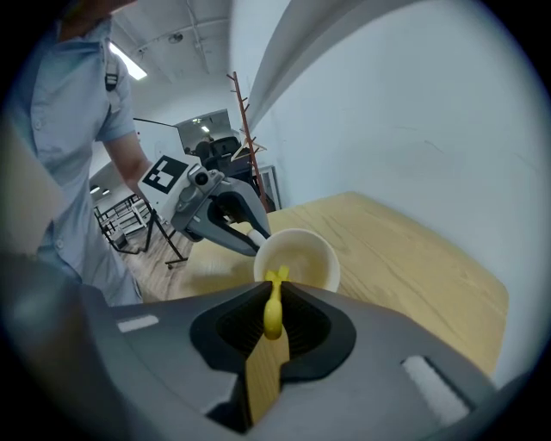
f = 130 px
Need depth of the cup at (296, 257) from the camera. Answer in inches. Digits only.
5.4

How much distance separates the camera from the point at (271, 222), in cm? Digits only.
38.3

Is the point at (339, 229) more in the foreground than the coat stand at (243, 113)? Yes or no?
yes

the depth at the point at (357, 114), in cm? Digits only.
32.8

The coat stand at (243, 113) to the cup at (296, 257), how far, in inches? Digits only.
50.5

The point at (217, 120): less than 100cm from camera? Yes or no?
no

